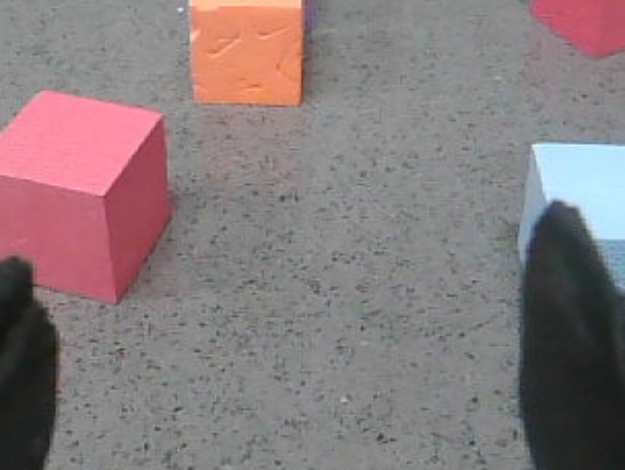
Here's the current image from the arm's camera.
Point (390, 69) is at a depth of 58.1 centimetres.
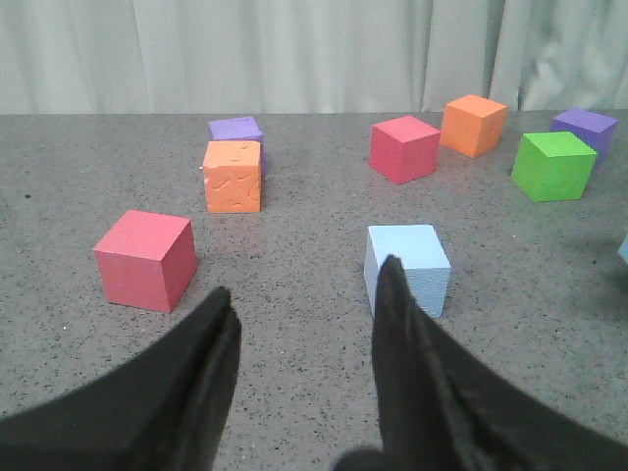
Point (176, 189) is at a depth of 59.0 centimetres.
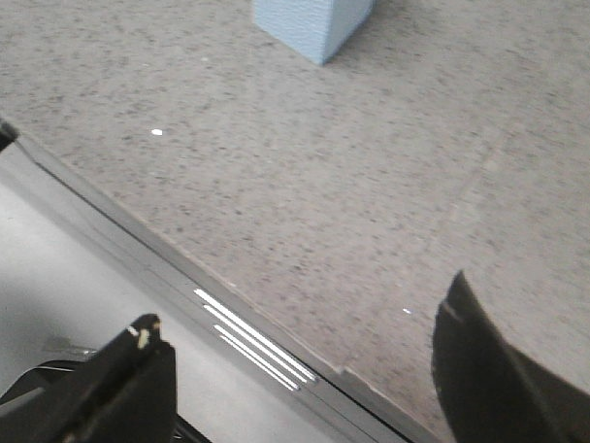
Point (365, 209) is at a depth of 29.1 centimetres.
